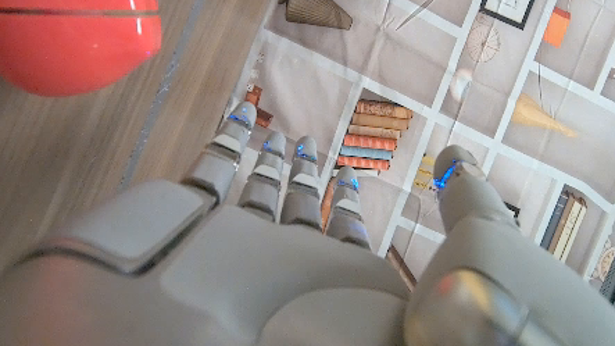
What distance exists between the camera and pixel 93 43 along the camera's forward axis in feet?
0.361

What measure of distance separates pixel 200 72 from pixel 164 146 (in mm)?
89

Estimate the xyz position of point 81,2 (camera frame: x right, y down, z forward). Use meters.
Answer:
(-0.075, -0.053, 0.103)

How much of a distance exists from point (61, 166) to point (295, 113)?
397mm

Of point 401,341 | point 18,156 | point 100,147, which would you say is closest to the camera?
point 401,341

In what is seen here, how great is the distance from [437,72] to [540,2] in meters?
0.238

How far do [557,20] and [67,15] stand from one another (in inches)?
30.08

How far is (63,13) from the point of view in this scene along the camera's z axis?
101 millimetres

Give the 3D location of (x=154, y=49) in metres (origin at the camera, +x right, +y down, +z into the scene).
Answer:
(-0.065, -0.049, 0.133)

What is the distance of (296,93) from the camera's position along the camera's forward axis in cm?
56.1

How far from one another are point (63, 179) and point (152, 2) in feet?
0.483

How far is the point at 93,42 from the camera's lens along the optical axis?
0.360 ft

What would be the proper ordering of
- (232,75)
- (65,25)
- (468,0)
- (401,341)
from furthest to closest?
(468,0) > (232,75) > (65,25) > (401,341)

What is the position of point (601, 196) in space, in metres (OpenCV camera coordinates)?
(0.621, 0.045, 0.624)

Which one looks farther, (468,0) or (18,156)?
(468,0)

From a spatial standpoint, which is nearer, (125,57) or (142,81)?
(125,57)

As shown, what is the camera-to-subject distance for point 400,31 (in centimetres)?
55.3

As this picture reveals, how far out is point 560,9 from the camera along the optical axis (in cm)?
56.0

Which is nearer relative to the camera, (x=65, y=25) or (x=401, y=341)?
(x=401, y=341)

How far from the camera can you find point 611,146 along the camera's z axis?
1.995ft

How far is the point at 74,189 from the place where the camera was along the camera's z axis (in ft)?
0.754

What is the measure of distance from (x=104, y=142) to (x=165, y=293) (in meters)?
0.227

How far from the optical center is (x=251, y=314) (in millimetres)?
59
